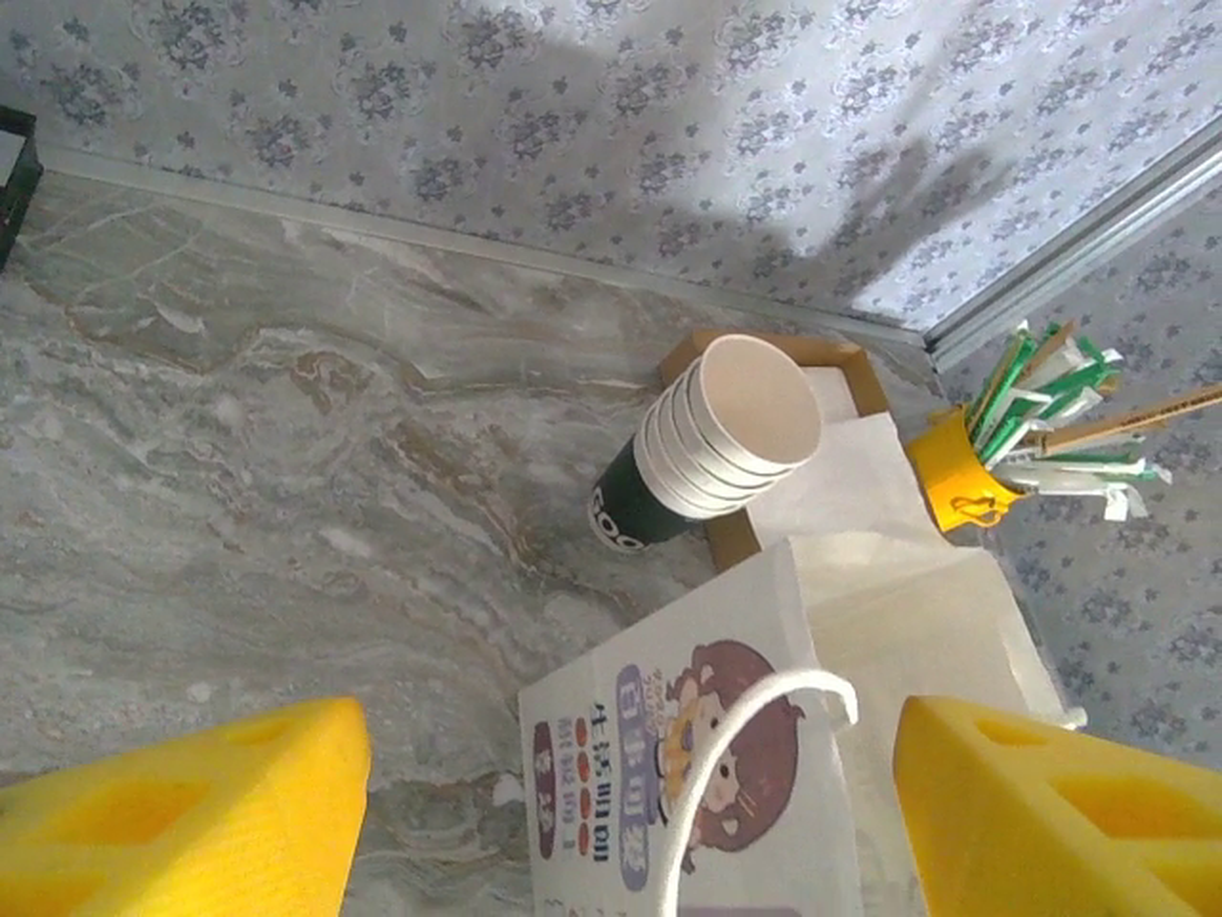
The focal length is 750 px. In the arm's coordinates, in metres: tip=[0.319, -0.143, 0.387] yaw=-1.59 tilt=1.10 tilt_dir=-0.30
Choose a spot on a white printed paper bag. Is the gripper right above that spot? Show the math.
White printed paper bag: at (617, 725)
Going straight down, the gripper lands at: (274, 893)
Error right in the picture ≈ 0.122 m
Error up in the picture ≈ 0.068 m
Picture right, in the arm's axes = (cos(yaw), sin(yaw)) = (cos(-1.59), sin(-1.59)) = (-0.019, -1.000)
Picture up, in the arm's axes = (-sin(yaw), cos(yaw)) = (1.000, -0.019)
Move = error right × picture right + error up × picture up = 0.122 × (-0.019, -1.000) + 0.068 × (1.000, -0.019) = (0.066, -0.123) m
Target = tip + move = (0.319, -0.143) + (0.066, -0.123) = (0.385, -0.266) m
Distance to move = √(0.066² + (-0.123)²) = 0.140 m
Lined up (within 0.02 m)? 0.140 ≥ 0.02, so no
